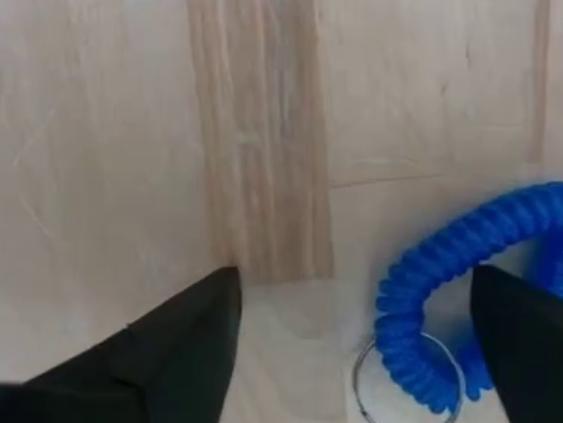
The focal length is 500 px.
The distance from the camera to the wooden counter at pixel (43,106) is 0.095 meters.
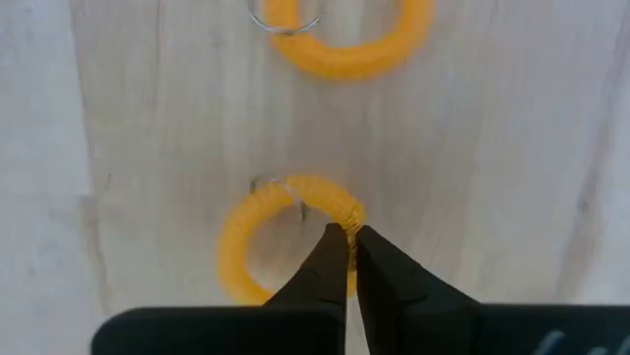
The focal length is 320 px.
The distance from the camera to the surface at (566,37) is 0.105 meters.
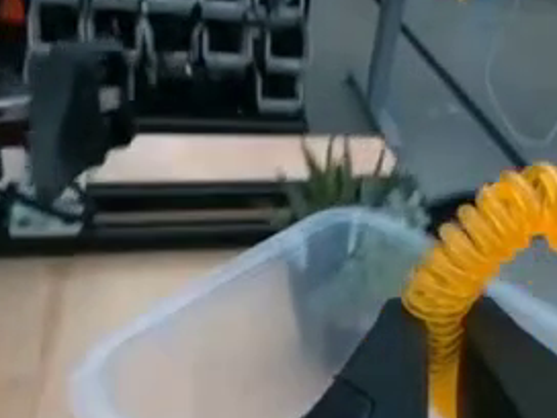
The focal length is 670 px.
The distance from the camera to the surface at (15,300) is 0.484 meters.
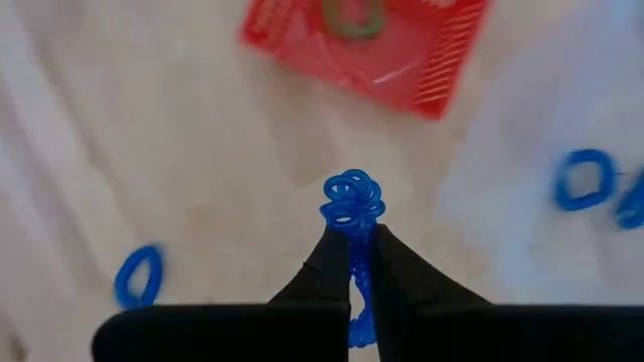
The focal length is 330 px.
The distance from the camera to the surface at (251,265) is 0.291 meters.
